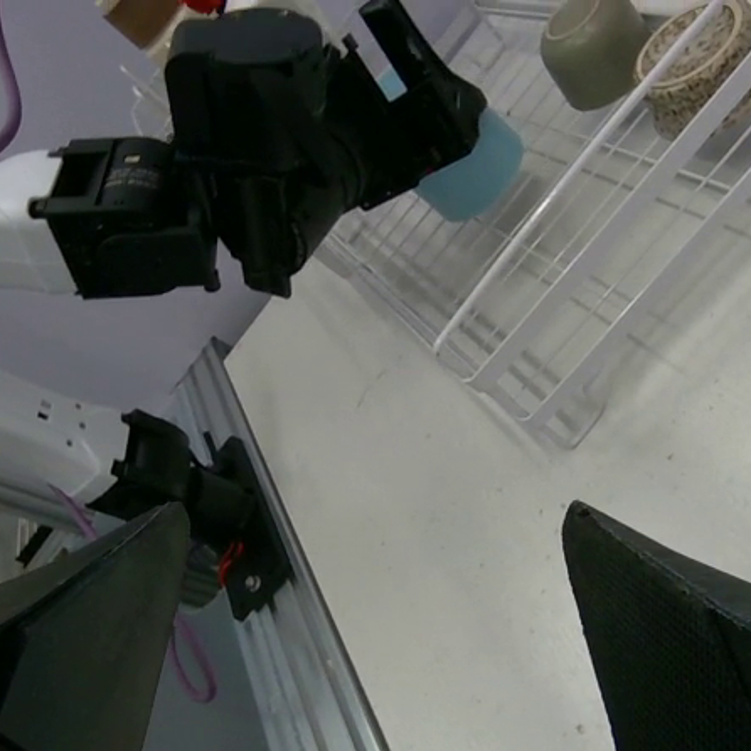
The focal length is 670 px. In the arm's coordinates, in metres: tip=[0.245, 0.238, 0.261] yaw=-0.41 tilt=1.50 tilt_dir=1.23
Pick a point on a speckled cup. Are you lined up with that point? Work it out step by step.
Speckled cup: at (729, 37)
Spot straight below the gripper: (747, 676)
Error right in the image ~ 0.107 m (measured parallel to the ground, though from here the point appears left of the landing spot)
Error up in the image ~ 0.288 m
Image right, in the arm's axes = (cos(yaw), sin(yaw)) = (cos(-0.41), sin(-0.41)) = (0.917, -0.399)
Image up, in the arm's axes = (-sin(yaw), cos(yaw)) = (0.399, 0.917)
Move = error right * image right + error up * image up = 0.107 * (0.917, -0.399) + 0.288 * (0.399, 0.917) = (0.213, 0.221) m
New position = tip + move = (0.245, 0.238) + (0.213, 0.221) = (0.458, 0.459) m
Length of the move = sqrt(0.213**2 + 0.221**2) = 0.307 m
Lined up (within 0.02 m)? 0.307 >= 0.02, so no
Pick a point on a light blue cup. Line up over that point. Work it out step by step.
Light blue cup: at (463, 189)
Spot straight below the gripper: (747, 676)
Error right in the image ~ -0.069 m
Error up in the image ~ 0.327 m
Image right, in the arm's axes = (cos(yaw), sin(yaw)) = (cos(-0.41), sin(-0.41)) = (0.917, -0.399)
Image up, in the arm's axes = (-sin(yaw), cos(yaw)) = (0.399, 0.917)
Move = error right * image right + error up * image up = -0.069 * (0.917, -0.399) + 0.327 * (0.399, 0.917) = (0.067, 0.327) m
New position = tip + move = (0.245, 0.238) + (0.067, 0.327) = (0.312, 0.565) m
Length of the move = sqrt(0.067**2 + 0.327**2) = 0.334 m
Lined up to begin with (within 0.02 m)? 0.334 >= 0.02, so no
